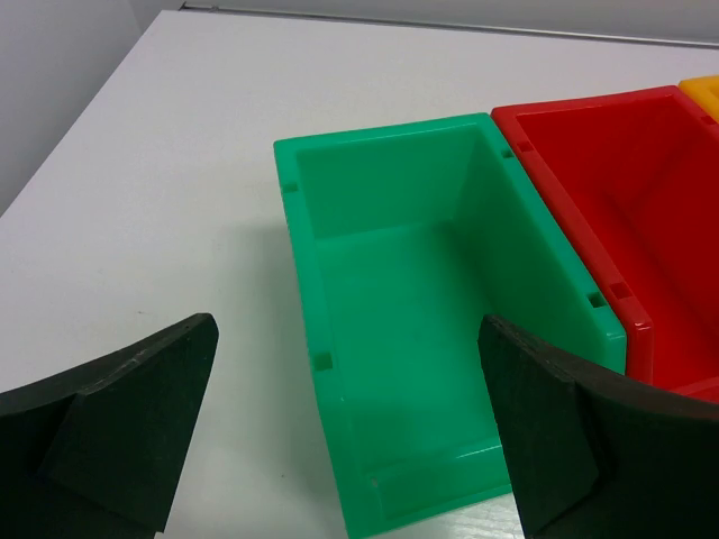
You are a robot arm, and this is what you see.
To be in line with the red container at column 622, row 165, the fingertips should slide 17.0 cm right.
To be in line with the yellow container at column 702, row 89, the fingertips should slide 20.1 cm right.
The z-distance from the camera to the yellow container at column 702, row 89 is 24.9 cm.
